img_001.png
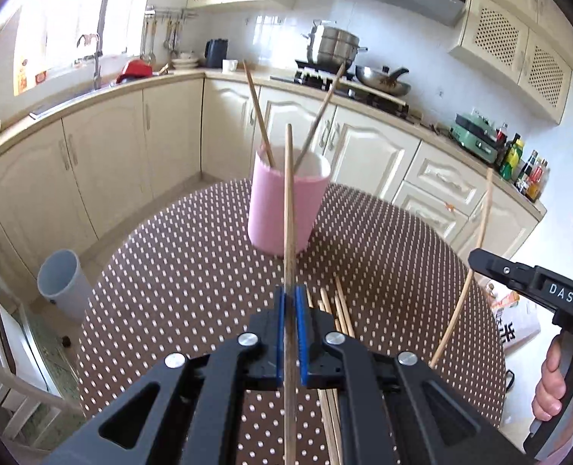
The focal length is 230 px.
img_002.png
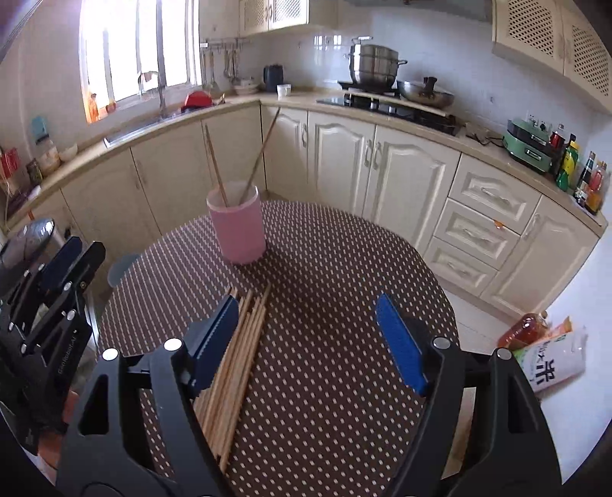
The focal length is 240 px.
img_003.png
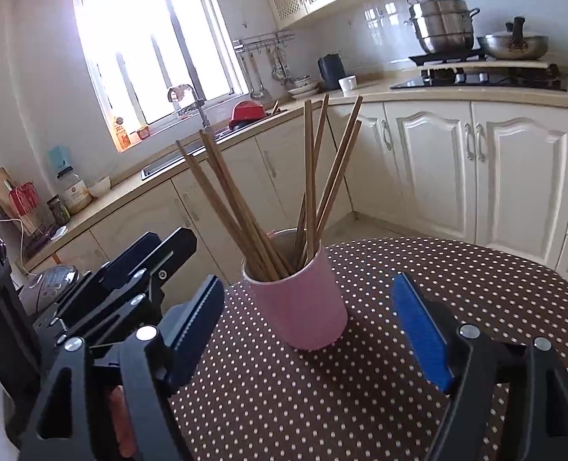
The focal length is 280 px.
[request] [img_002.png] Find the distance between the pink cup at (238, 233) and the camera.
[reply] 0.330m
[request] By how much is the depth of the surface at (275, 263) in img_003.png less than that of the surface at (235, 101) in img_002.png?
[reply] 1.013m
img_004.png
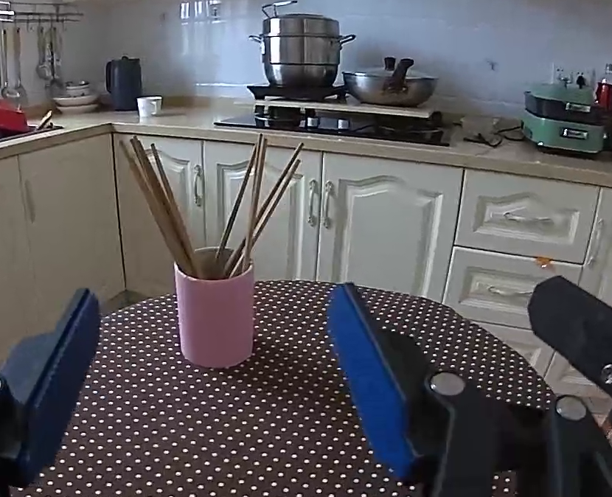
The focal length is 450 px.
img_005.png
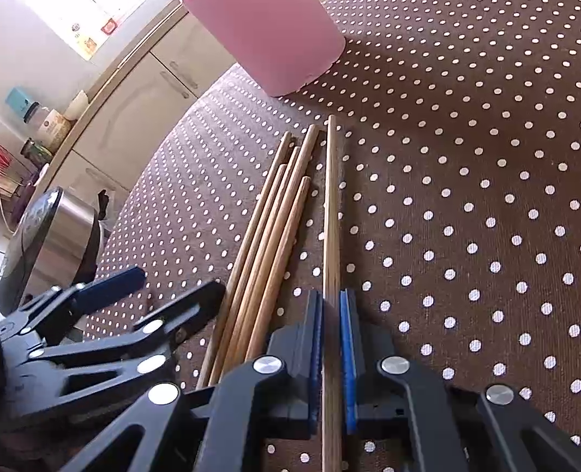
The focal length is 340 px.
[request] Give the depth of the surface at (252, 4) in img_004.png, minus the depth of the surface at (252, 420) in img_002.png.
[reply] 1.493m
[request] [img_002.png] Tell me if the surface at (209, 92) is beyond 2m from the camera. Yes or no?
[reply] no
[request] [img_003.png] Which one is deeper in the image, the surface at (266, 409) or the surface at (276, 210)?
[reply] the surface at (276, 210)
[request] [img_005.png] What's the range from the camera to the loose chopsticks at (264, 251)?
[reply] 0.159m
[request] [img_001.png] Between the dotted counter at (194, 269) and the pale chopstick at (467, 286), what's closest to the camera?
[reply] the pale chopstick
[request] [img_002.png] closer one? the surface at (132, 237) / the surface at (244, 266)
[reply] the surface at (244, 266)
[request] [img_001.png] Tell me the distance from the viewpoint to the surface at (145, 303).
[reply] 0.198m
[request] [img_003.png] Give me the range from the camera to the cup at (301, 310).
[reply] 0.242m
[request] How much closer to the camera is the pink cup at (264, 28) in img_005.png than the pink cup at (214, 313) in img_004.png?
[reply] 0.248m
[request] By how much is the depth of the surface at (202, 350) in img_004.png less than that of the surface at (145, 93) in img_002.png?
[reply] 0.663m
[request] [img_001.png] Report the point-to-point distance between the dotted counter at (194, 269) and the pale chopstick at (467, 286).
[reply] 0.276m
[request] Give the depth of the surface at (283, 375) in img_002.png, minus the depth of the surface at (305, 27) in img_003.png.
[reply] -1.364m
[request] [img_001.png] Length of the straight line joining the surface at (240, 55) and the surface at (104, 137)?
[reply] 1.278m
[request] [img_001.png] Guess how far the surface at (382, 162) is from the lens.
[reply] 0.984m
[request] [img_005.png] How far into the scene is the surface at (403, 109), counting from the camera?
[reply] 0.155m
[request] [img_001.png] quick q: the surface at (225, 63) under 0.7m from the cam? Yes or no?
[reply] no
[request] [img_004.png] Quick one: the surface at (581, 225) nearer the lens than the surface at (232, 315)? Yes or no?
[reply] no
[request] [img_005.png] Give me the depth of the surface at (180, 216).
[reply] 0.243m
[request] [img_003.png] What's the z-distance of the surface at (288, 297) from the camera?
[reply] 0.232m
